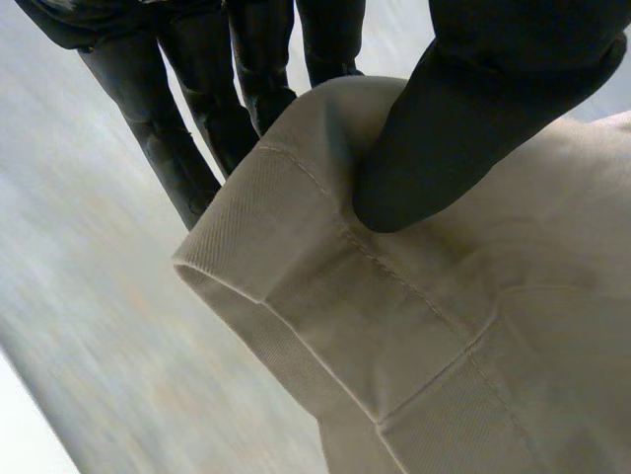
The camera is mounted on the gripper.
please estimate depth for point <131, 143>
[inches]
29.5 inches
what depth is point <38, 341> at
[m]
0.668 meters
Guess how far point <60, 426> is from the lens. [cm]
64.9 centimeters
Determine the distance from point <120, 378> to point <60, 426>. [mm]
118 millimeters
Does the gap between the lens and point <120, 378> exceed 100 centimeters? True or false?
false
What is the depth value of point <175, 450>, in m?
0.663 meters
